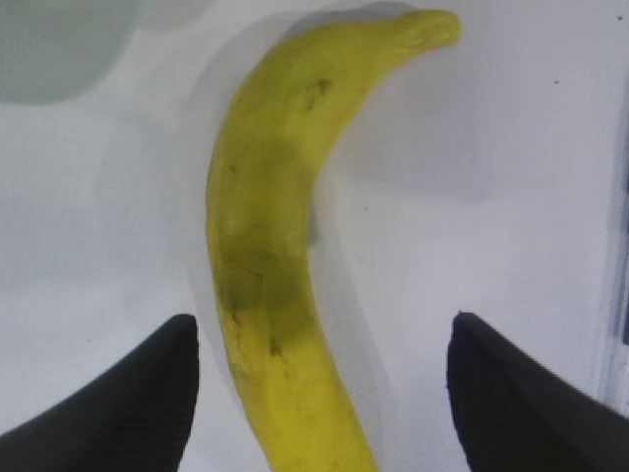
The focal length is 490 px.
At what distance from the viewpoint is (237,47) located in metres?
0.17

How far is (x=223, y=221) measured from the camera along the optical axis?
0.14 meters

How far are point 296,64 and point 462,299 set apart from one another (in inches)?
4.28

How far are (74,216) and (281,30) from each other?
0.312ft

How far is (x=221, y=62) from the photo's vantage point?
165 mm

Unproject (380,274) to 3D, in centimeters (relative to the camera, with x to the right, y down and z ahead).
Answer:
(2.5, 1.4, 18.3)

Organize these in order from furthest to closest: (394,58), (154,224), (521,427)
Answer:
(154,224) → (394,58) → (521,427)

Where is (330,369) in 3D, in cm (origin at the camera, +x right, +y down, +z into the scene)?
(0.5, 4.3, 15.7)

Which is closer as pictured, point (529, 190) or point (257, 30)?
point (257, 30)

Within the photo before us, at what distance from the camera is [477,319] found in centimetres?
11.4

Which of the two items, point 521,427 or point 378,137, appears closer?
point 521,427

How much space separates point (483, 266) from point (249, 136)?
0.346ft

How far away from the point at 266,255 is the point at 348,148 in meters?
0.06

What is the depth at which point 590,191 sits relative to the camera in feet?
0.62

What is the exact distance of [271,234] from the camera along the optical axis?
0.460 feet

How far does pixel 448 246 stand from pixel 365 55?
0.260ft

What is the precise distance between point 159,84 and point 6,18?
51 mm

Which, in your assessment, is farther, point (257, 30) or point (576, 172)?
point (576, 172)

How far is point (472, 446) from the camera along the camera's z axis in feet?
0.35

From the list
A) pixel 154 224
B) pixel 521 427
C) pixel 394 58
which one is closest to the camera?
pixel 521 427

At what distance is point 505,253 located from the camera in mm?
188

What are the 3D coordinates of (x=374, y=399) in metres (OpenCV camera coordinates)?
(0.023, 0.063, 0.190)

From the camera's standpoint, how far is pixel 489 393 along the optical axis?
0.10m
